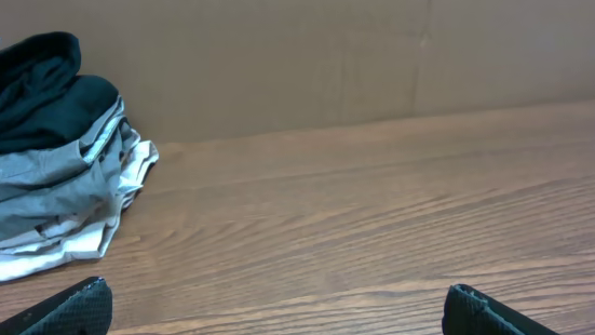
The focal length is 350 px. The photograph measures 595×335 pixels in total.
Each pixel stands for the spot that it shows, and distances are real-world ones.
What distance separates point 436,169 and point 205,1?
0.405 metres

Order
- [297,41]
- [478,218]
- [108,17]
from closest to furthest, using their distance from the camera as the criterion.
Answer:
[478,218] → [108,17] → [297,41]

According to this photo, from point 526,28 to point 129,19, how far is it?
2.195 ft

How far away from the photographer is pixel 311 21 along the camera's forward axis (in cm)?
54.7

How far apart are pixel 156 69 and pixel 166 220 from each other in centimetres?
25.5

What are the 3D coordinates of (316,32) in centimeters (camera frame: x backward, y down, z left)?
(-55.9, -21.2, -3.0)

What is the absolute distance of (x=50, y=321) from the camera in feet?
0.223

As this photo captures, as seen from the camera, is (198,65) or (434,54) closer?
(198,65)

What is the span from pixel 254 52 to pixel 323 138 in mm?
179

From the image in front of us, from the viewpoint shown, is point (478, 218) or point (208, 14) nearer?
point (478, 218)

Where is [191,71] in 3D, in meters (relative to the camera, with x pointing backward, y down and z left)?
(-0.543, -0.149, 0.166)

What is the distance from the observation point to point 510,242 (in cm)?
36.6

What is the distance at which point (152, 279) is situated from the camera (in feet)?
1.063

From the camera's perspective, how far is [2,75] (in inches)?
14.93

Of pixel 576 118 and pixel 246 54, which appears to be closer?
pixel 246 54

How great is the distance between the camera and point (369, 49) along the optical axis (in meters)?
0.595

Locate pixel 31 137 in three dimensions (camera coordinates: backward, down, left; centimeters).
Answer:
(-35.2, -3.1, 27.8)

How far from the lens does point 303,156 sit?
21.49 inches

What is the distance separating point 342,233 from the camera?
1.253 feet

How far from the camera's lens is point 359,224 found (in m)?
0.395

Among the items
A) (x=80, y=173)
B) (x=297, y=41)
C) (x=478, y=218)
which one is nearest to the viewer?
(x=80, y=173)

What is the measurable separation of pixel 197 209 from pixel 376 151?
0.942ft

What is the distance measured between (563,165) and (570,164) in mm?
13
